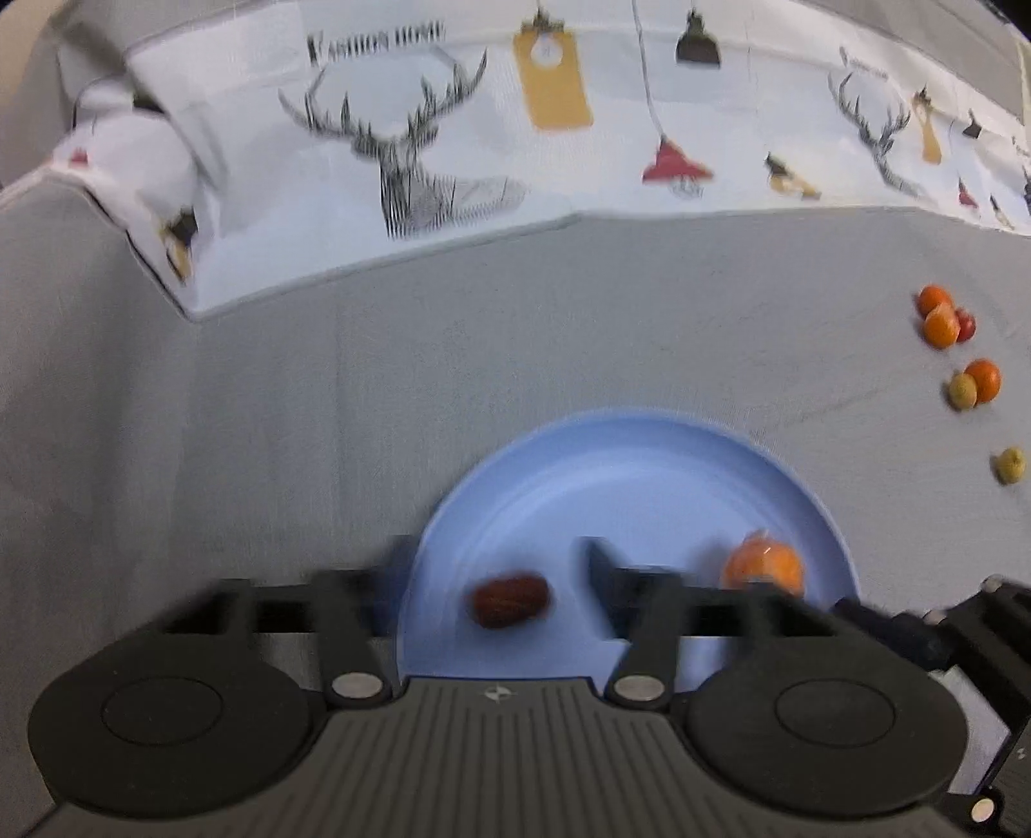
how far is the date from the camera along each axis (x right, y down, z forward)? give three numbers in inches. (0.1, 2.7, 7.2)
